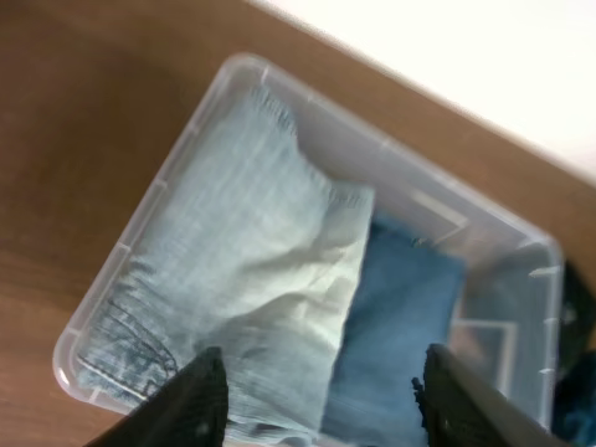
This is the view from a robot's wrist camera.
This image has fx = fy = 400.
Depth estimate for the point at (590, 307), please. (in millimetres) 511 mm.
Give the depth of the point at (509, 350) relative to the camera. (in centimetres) 40.3 cm.
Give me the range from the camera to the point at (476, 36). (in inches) 19.6 in.
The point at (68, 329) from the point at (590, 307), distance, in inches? 23.4 in.
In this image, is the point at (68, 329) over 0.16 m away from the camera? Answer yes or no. Yes.
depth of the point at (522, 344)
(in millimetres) 396 mm.
